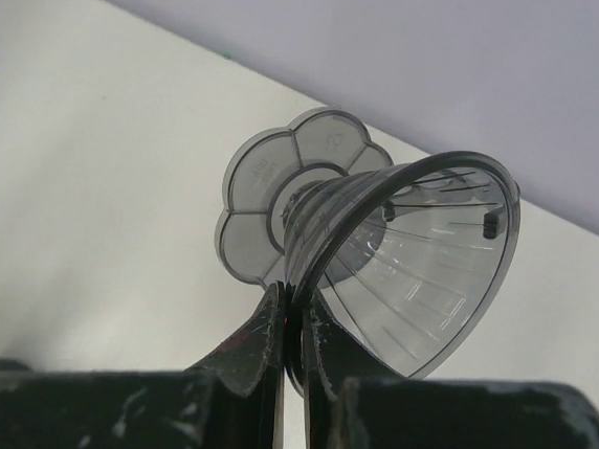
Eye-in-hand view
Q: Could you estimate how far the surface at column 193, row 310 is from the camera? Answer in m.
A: 0.391 m
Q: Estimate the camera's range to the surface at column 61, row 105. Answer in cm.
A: 45.3 cm
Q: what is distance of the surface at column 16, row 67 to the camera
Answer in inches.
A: 18.3 in
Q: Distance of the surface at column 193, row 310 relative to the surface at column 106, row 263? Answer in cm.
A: 10.0 cm
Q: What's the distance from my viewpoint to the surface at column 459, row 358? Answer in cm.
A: 37.3 cm
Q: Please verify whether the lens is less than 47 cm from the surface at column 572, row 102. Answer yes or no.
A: yes
